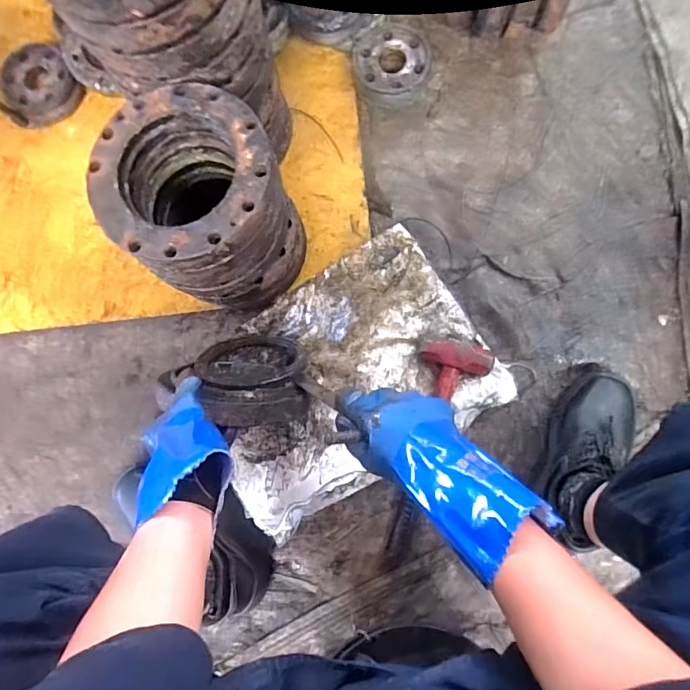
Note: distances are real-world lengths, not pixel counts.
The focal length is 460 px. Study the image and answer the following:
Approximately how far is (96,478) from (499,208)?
75.2cm

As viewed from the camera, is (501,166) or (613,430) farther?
(501,166)

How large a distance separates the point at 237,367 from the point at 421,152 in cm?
45.6

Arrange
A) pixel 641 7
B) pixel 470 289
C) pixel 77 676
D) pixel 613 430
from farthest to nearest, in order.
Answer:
pixel 641 7
pixel 470 289
pixel 613 430
pixel 77 676

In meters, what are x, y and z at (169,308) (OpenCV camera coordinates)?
(-0.283, -0.058, 0.748)

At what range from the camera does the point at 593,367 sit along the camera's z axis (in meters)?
0.68

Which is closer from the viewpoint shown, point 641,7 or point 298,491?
point 298,491

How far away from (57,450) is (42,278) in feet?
0.93

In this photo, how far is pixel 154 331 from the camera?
753mm

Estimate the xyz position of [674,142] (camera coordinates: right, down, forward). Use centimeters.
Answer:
(53.5, -32.9, 75.4)

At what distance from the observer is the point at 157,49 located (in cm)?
47.0

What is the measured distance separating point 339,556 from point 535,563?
399 millimetres

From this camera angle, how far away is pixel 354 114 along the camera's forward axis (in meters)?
0.78

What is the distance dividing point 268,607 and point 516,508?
49.0 cm

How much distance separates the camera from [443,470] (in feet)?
1.24

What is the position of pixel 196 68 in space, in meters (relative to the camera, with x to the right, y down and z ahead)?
(-0.163, -0.303, 0.509)

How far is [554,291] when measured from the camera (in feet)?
2.34

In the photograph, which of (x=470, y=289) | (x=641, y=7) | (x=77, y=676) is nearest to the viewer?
(x=77, y=676)

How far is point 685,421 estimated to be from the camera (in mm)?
442

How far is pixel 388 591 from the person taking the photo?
65.6cm

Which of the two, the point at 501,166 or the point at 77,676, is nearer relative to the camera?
the point at 77,676

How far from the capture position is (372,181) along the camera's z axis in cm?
75.3

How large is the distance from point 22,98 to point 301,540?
2.805 feet
